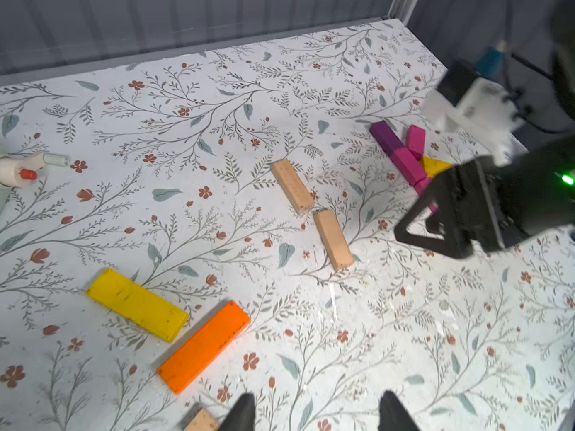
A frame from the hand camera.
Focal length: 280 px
- After a horizontal flip of the picture, which one should I tell a viewer is the leftmost, the purple block at pixel column 384, row 133 or the yellow block at pixel column 137, row 303?
= the purple block
- Moving a pointer leftward across the image, is the purple block at pixel column 384, row 133 reached after the orange block at pixel column 204, row 347?
= no
- Which border of the frame, right or left, lies furthest from the yellow block at pixel column 137, row 303?
= right
- To bring the tan block at pixel column 200, row 426 to the middle of the view, should the image content be dragged left or right?
= right
- In the camera's view, which way, left or right, should the tan block at pixel column 200, row 426 be pushed to move it away from the gripper?
= left
